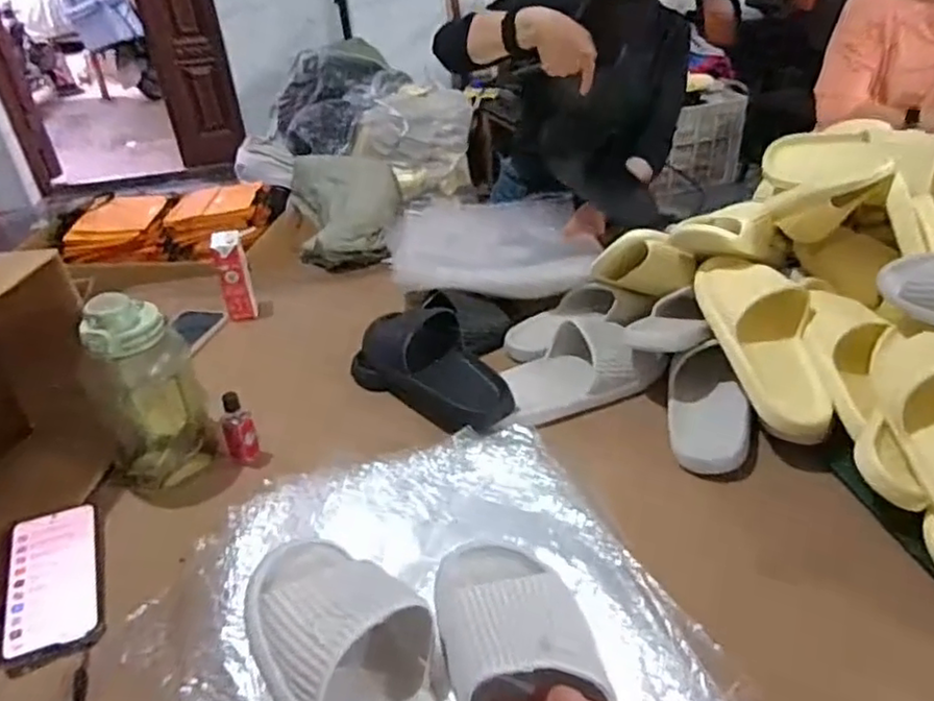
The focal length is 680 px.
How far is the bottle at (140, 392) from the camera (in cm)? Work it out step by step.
Edges: (110, 293), (177, 487)
Actual size across the line of sight: about 22.4 cm
Apparent size = sqrt((177 - 110)^2 + (487 - 293)^2) = 205 px
Distance from the camera = focal length * actual size / apparent size = 680 * 22.4 / 205 = 74.3 cm
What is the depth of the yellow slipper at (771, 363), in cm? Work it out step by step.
Edges: (717, 258), (817, 444)
Actual size across the line of sight: about 25.1 cm
Apparent size = sqrt((817 - 717)^2 + (444 - 258)^2) = 211 px
Distance from the camera = focal length * actual size / apparent size = 680 * 25.1 / 211 = 80.9 cm
